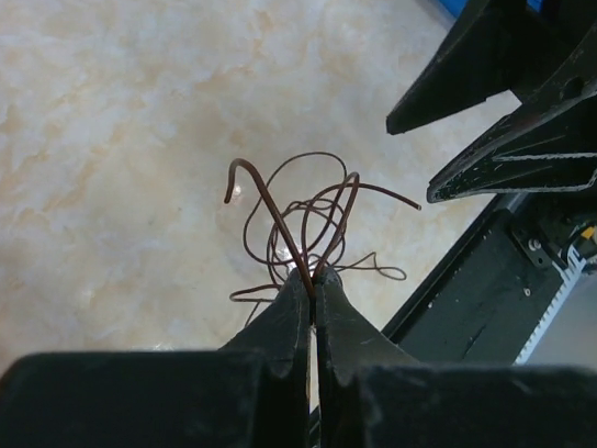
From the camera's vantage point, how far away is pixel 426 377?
3.3cm

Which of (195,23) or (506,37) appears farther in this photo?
(195,23)

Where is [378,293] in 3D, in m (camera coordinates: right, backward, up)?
(0.072, -0.385, -0.063)

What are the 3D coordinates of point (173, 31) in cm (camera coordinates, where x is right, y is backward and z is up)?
(-9.9, -34.1, 15.3)

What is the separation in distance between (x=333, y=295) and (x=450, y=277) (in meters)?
0.337

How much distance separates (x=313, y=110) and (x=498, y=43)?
186 mm

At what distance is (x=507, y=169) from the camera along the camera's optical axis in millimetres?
205

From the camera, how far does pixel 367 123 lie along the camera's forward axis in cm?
40.3

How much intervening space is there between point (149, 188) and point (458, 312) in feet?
0.994

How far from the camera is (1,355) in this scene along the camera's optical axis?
27.1 centimetres

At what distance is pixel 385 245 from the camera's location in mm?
395

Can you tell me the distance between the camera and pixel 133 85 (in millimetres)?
323

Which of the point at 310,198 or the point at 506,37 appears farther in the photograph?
the point at 310,198

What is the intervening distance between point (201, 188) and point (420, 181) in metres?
0.214

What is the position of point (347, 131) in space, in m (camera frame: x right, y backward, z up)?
(0.045, -0.393, 0.085)

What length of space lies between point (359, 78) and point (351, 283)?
0.635 feet

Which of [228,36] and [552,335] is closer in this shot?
[228,36]

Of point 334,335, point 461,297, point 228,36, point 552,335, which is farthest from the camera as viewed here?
point 552,335

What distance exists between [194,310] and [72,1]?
242mm

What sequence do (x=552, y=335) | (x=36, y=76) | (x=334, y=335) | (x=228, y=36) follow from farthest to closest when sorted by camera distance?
(x=552, y=335) > (x=228, y=36) > (x=36, y=76) > (x=334, y=335)

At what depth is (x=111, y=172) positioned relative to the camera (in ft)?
1.016

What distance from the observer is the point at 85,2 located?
0.317 meters

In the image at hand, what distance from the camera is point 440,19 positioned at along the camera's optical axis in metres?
0.459
